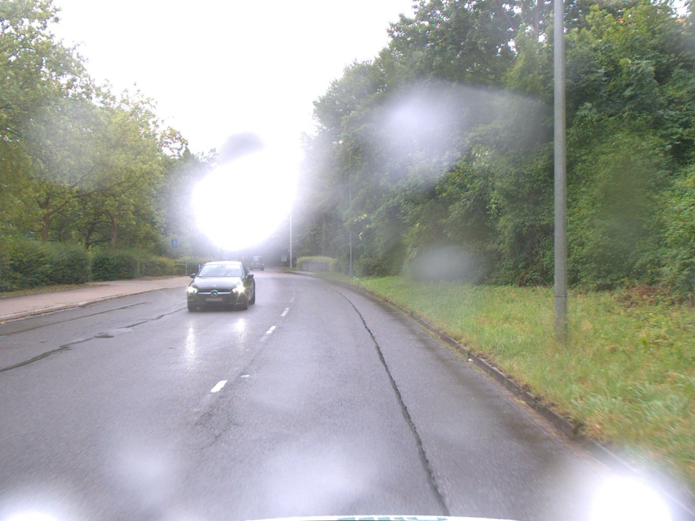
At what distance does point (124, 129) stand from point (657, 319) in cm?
3138

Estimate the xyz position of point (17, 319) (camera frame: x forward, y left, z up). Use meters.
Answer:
(19.72, 9.22, -1.58)

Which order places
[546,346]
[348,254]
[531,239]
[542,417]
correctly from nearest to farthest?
[542,417]
[546,346]
[531,239]
[348,254]

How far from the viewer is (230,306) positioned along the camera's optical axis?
851 inches

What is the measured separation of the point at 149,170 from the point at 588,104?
2685 centimetres

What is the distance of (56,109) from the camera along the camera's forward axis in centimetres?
2641

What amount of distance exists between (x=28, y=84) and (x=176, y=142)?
24.4 metres

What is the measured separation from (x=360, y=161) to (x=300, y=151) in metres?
15.0

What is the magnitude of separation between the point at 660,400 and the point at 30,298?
25.9 metres

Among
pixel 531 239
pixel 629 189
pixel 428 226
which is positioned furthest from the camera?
pixel 428 226

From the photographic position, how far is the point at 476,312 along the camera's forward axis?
1459 centimetres

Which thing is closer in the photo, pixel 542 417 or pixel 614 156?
pixel 542 417

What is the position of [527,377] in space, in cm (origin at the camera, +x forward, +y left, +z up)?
(808, -208, -129)

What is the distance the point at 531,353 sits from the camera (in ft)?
29.7

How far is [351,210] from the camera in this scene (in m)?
42.8

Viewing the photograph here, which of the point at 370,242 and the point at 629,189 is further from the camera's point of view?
the point at 370,242

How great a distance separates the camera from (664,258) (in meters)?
15.2

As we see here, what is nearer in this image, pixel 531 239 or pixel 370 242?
pixel 531 239

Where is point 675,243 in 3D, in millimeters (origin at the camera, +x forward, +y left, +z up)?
(15219, -7167, 359)

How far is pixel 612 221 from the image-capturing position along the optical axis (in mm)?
17104

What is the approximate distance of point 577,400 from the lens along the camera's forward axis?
21.5ft

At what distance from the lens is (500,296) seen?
1813cm

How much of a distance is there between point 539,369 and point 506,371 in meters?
1.08
